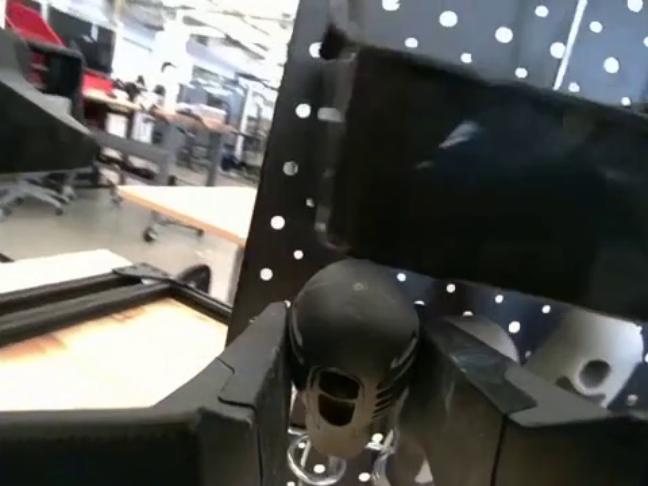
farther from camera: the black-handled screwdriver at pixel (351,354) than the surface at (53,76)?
no

